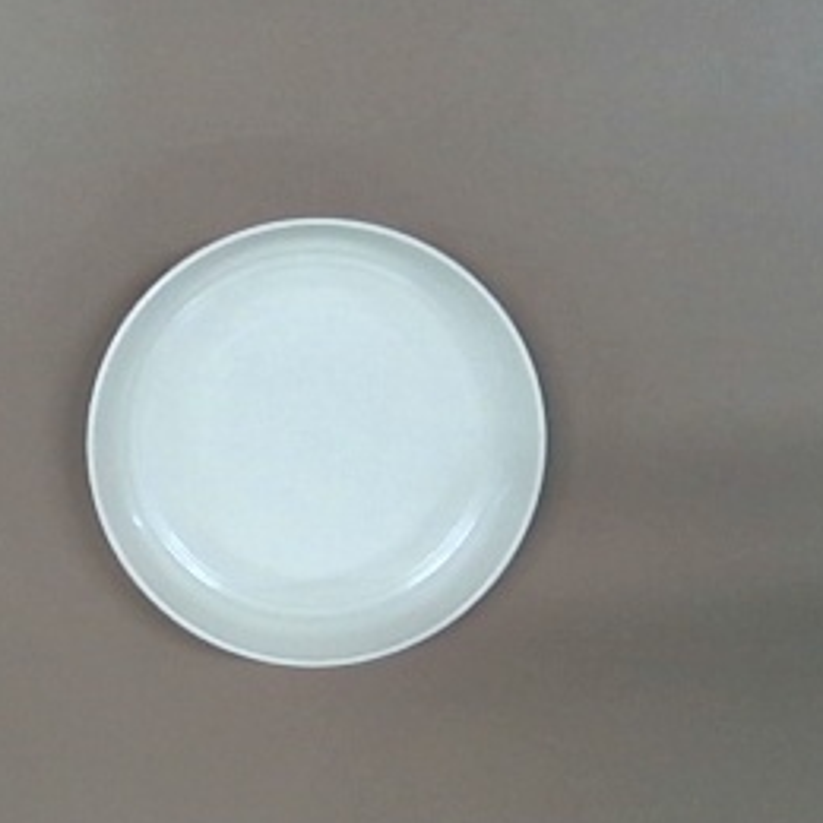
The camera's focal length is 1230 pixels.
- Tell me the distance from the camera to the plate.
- 54.6 cm
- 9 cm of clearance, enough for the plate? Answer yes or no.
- No
